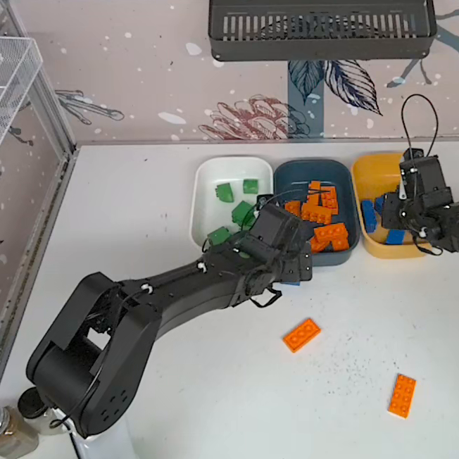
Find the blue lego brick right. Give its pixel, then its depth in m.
(370, 229), 1.054 m
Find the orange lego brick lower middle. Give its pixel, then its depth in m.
(336, 234), 1.041 m
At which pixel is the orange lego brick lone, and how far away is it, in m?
(404, 388), 0.856 m
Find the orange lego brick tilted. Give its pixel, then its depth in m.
(306, 331), 0.920 m
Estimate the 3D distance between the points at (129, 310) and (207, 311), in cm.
13.4
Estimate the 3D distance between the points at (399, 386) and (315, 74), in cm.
66.5
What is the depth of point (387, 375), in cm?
87.7
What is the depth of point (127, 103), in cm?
119.7
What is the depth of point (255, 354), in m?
0.903
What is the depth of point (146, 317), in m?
0.485
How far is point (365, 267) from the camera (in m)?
1.030
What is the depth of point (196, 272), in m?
0.604
